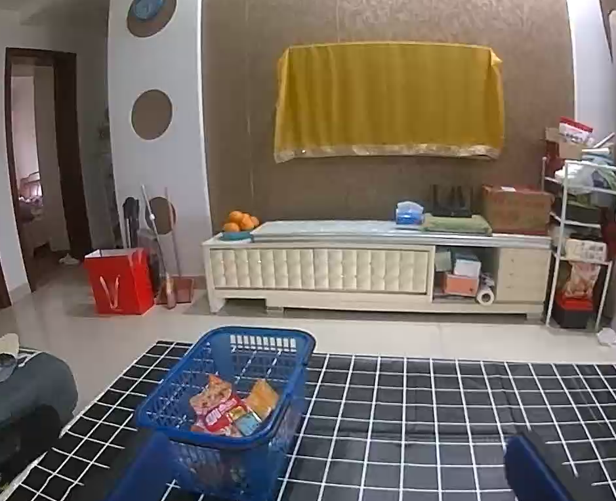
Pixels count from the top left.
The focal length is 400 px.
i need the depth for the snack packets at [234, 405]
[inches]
The camera's distance to the snack packets at [234, 405] comes out to 19.5 inches.
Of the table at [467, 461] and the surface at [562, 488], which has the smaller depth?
Weighing the table at [467, 461] against the surface at [562, 488] for camera distance, the nearer is the surface at [562, 488].
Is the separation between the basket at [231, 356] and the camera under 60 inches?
yes
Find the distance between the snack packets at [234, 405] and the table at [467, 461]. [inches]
In the real scene, the snack packets at [234, 405] and the table at [467, 461] are separated by 12.8 inches, point to point.
